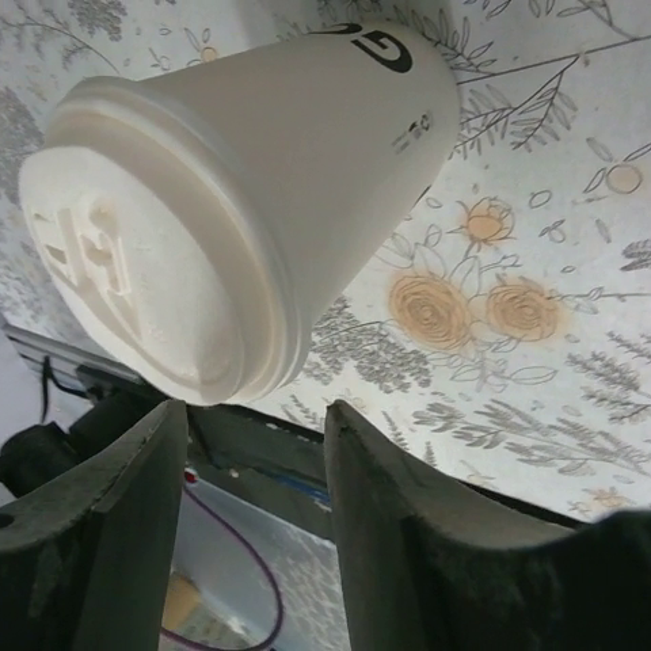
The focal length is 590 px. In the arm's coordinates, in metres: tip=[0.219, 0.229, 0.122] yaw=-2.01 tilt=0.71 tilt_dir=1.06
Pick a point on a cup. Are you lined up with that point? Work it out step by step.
Cup: pixel (225, 176)
Spot straight below the gripper: (268, 391)
Error right in the image ≈ -0.016 m
Error up in the image ≈ 0.055 m
Image right, in the arm's axes = (cos(yaw), sin(yaw)) = (cos(-2.01), sin(-2.01)) = (-0.425, -0.905)
Image up, in the arm's axes = (-sin(yaw), cos(yaw)) = (0.905, -0.425)
Move = error right × image right + error up × image up = -0.016 × (-0.425, -0.905) + 0.055 × (0.905, -0.425) = (0.057, -0.009) m
Goal = tip + move = (0.219, 0.229) + (0.057, -0.009) = (0.276, 0.220) m
Distance to move = √(0.057² + (-0.009)²) = 0.058 m
Lined up (within 0.02 m)? 0.058 ≥ 0.02, so no
